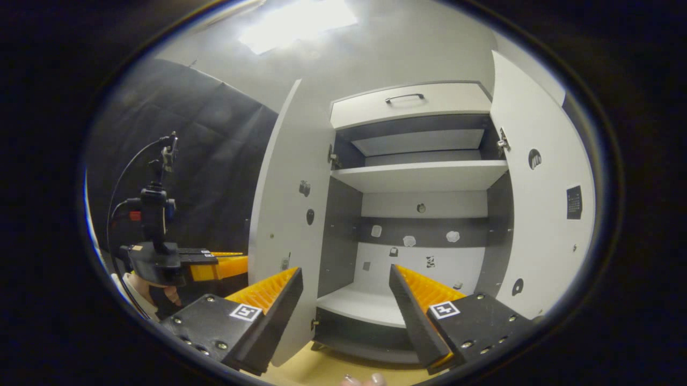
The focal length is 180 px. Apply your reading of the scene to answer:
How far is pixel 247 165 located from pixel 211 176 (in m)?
0.195

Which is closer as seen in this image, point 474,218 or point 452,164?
point 452,164

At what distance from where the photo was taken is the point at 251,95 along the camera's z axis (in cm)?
64.8

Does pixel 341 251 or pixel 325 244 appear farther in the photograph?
pixel 341 251

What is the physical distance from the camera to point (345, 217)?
56.6 cm

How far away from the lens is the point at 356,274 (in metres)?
0.641

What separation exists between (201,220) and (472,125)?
969 mm

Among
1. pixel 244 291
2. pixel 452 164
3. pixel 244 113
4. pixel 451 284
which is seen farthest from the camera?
pixel 244 113

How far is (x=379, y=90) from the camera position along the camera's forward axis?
43.0 centimetres

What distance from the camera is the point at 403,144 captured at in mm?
531

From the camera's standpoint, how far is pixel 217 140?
536 mm

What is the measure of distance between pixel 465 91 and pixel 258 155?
0.871 m

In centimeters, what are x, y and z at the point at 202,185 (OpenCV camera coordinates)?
(-56.1, -5.0, 49.9)

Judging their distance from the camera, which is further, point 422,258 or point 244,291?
point 422,258

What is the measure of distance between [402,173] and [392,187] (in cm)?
15.9

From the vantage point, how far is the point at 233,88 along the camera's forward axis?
533mm

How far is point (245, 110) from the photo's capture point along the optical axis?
24.75 inches

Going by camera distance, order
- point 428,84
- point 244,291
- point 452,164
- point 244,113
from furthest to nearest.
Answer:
1. point 244,113
2. point 428,84
3. point 452,164
4. point 244,291

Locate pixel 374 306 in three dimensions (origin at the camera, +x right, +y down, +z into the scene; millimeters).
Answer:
(89, 368, 405)

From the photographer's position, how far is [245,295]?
8.2 centimetres

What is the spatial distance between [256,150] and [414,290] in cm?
85.4

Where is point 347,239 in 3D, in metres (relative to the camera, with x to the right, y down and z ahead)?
(0.009, 0.168, 0.581)

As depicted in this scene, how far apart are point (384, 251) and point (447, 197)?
1.065 ft
